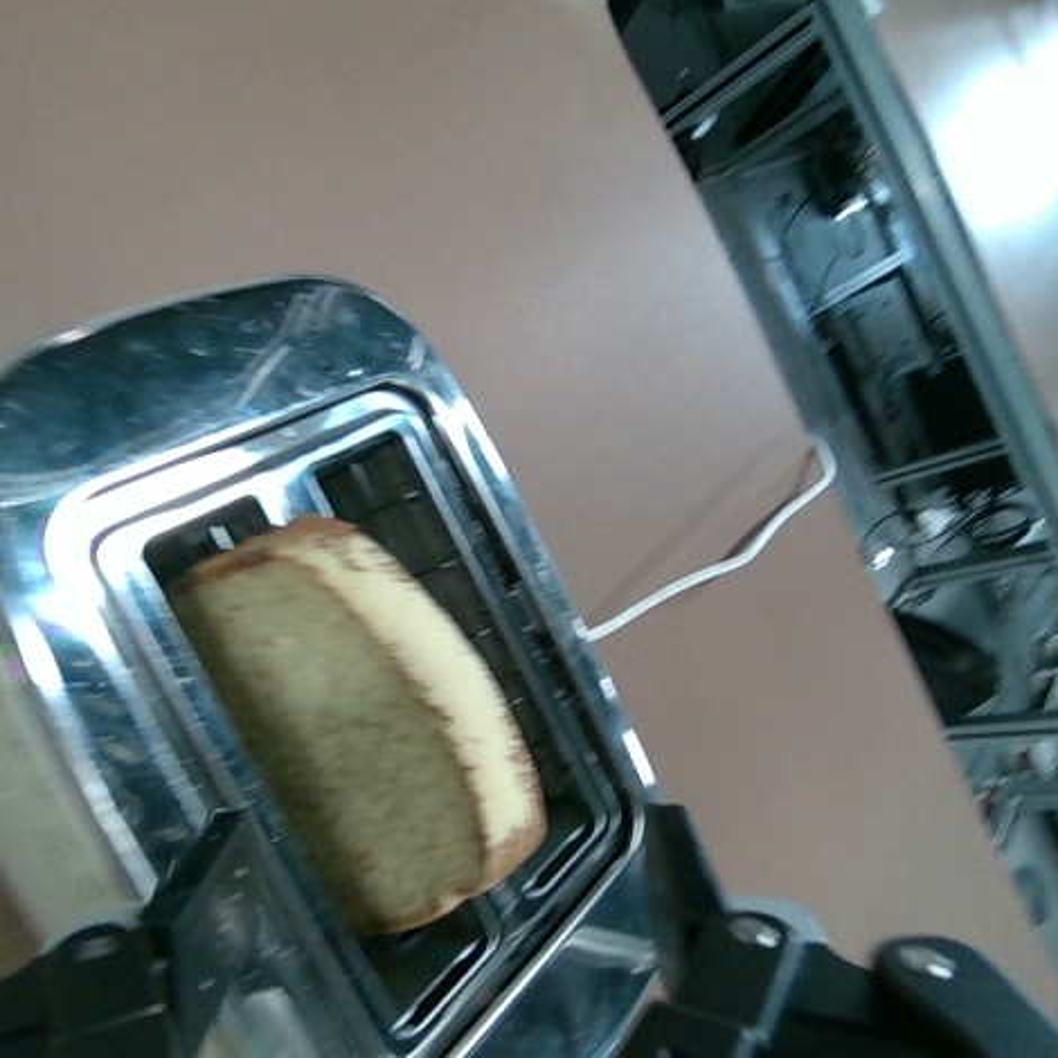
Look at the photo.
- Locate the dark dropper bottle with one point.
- This image doesn't seem to have a dark dropper bottle in it.
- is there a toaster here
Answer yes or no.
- Yes
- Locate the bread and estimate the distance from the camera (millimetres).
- column 363, row 741, 197mm
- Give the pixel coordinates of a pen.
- I don't see any pen in this image.
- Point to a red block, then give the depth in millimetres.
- No red block in view, so I can't say.
